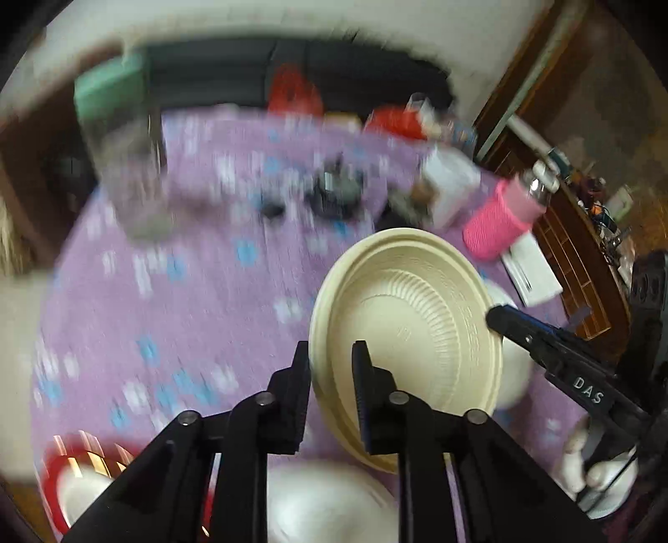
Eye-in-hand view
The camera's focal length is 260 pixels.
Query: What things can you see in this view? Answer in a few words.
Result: Cream bowl, pink bottle, green-lidded container, patterned tablecloth, plates, black grippers
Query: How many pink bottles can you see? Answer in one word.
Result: One
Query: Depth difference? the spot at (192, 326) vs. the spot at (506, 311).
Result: The additional distance from the camera to the spot at (192, 326), beyond the spot at (506, 311), is 0.073 m.
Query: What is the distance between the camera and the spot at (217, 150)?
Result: The spot at (217, 150) is at a depth of 0.344 m.
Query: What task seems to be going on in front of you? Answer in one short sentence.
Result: A cream bowl is being handled above a table with dishes on it.
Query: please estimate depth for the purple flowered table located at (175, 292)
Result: In camera coordinates, the purple flowered table located at (175, 292) has a depth of 0.233 m.
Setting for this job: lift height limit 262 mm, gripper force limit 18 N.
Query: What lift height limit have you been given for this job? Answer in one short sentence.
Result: The lift height limit is 262 mm.
